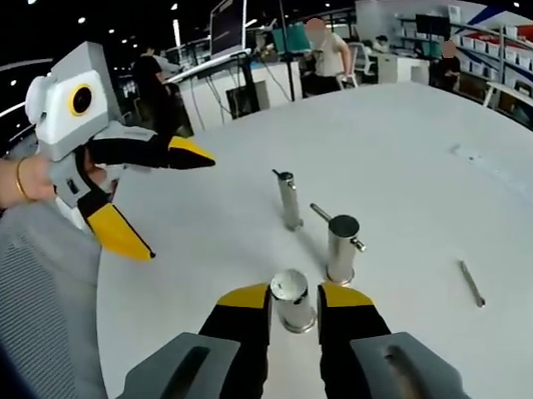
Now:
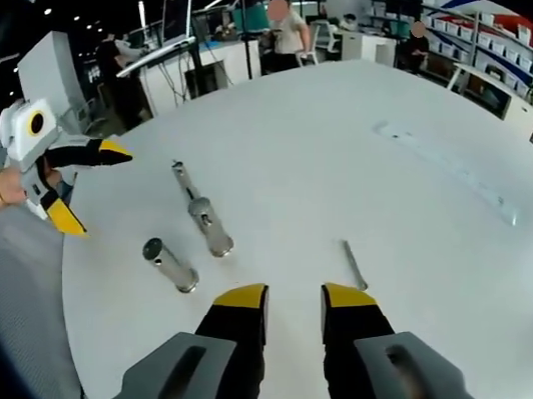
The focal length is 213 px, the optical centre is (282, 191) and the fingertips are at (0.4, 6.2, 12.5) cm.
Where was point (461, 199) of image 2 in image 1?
[530, 216]
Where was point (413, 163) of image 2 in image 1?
[490, 184]
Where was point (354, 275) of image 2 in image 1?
[472, 293]
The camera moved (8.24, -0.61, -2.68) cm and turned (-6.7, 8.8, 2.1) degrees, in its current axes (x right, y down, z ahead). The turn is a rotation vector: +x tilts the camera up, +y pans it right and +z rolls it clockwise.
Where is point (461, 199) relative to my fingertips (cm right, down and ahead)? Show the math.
Same point in image 1: (530, 216)
Lens distortion: too large to triangulate
Depth by eye ≈ 21.4 cm
Right of the camera ≈ 24.3 cm
Down from the camera ≈ 1.1 cm
From the fingertips = (right, down, depth) - fingertips = (24.3, 1.1, 21.4) - (0.4, 6.2, 12.5) = (23.9, -5.1, 8.9) cm
Between the fingers? no
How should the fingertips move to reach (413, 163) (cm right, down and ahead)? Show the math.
Same point in image 1: (490, 184)
Lens distortion: too large to triangulate
Depth by eye ≈ 26.9 cm
Right of the camera ≈ 19.2 cm
Down from the camera ≈ -4.1 cm
From the fingertips = (right, down, depth) - fingertips = (19.2, -4.1, 26.9) - (0.4, 6.2, 12.5) = (18.8, -10.3, 14.4) cm
Between the fingers? no
